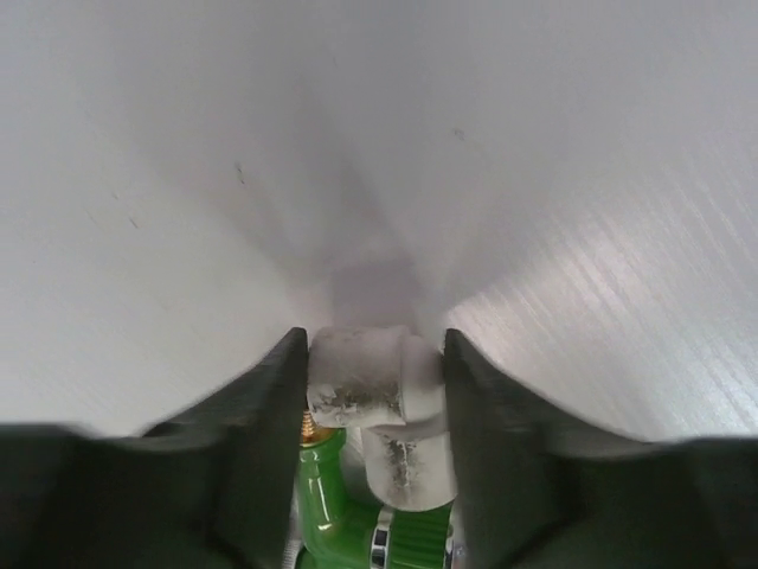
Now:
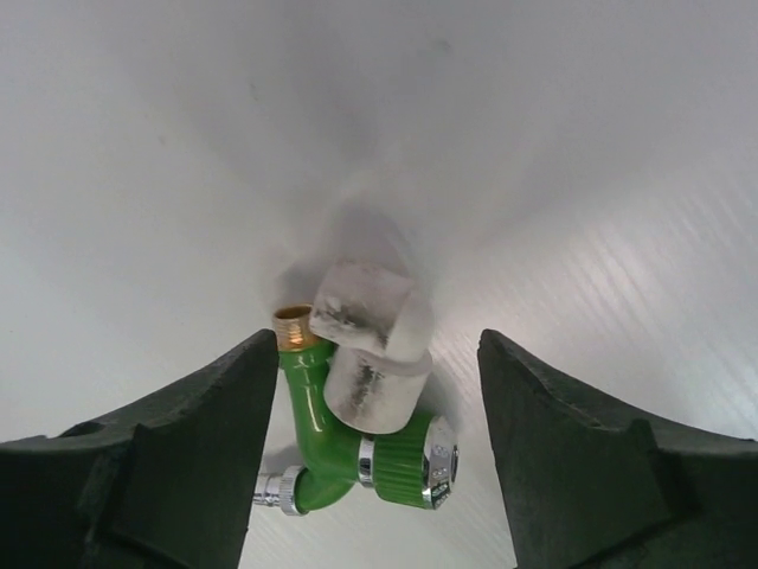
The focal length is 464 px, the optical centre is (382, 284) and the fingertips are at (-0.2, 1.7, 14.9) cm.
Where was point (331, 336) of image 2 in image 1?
[341, 423]
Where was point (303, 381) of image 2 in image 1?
[313, 474]
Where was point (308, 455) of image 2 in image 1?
[314, 544]
